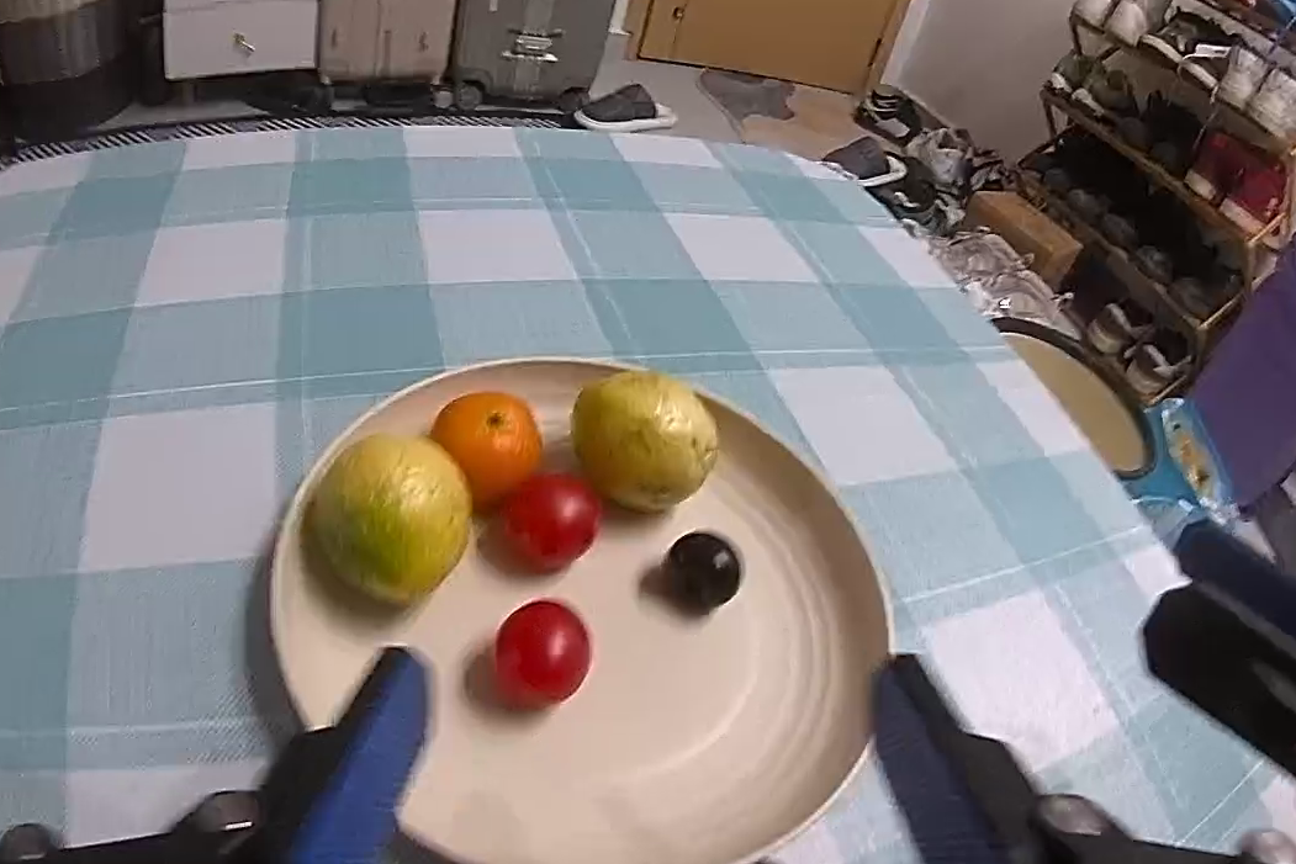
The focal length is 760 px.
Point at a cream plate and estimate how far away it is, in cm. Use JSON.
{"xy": [707, 736], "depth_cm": 22.6}
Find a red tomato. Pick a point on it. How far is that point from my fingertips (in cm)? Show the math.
Where the fingertips would meet: at (648, 657), depth ≈ 13.1 cm
Red tomato: at (543, 642), depth ≈ 20.8 cm
Ahead = object depth − fingertip depth = 20.8 − 13.1 = 7.7 cm
Right of the fingertips ≈ -3.0 cm
Down from the fingertips ≈ 1.7 cm
Straight-line distance = √(ahead² + right² + down²) = √(7.7² + (-3.0)² + 1.7²) = 8.4 cm
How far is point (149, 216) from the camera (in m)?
0.35
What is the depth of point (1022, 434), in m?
0.39
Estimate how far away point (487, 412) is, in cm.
25.2
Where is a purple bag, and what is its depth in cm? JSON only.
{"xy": [1289, 375], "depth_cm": 104.4}
